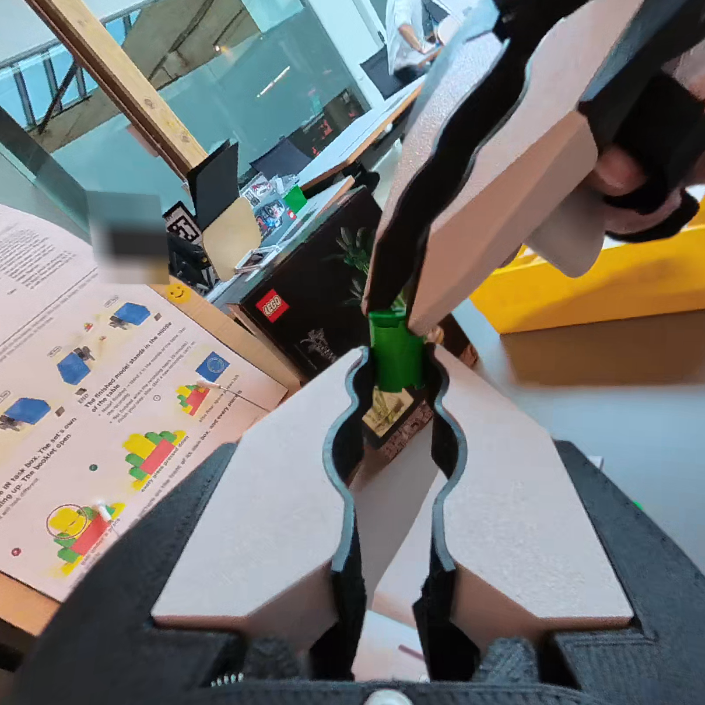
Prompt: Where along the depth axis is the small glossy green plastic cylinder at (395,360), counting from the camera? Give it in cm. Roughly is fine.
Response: 14 centimetres

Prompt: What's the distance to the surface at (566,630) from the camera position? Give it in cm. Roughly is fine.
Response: 6 centimetres

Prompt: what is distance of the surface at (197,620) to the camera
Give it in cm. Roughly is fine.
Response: 6 centimetres

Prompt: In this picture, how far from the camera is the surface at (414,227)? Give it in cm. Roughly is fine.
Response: 14 centimetres

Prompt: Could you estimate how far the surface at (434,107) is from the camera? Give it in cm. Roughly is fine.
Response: 16 centimetres

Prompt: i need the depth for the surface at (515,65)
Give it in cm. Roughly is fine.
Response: 15 centimetres

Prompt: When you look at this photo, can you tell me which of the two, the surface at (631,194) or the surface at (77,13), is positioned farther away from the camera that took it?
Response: the surface at (77,13)

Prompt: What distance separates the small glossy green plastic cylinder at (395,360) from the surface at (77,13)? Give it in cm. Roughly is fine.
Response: 357 centimetres

